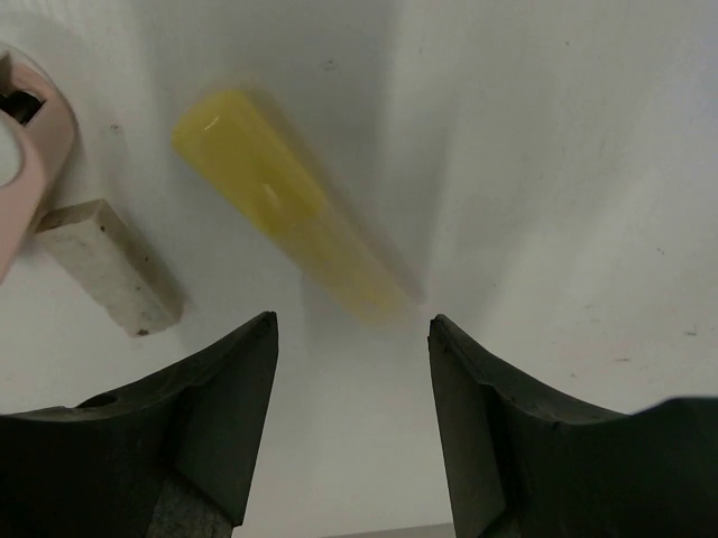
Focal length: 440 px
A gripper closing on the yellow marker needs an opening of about 2 cm.
